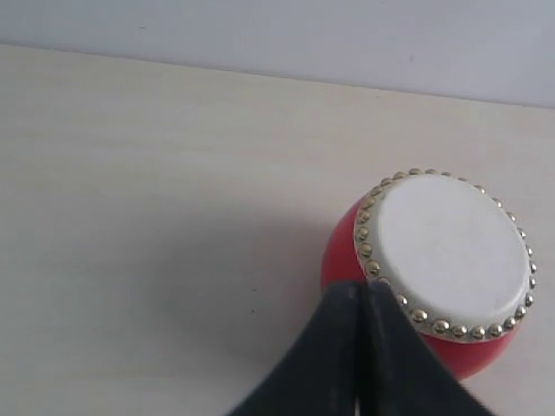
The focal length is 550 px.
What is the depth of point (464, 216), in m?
0.37
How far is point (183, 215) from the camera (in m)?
0.44
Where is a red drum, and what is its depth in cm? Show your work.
Pixel: (426, 233)
Opposite edges: (355, 204), (522, 318)
Span in pixels = sqrt((522 - 355)^2 + (318 - 204)^2) = 202 px
True span ≈ 12.6 cm
Depth = focal length * true span / span in pixels = 550 * 12.6 / 202 = 34.3 cm
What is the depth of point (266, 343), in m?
0.39
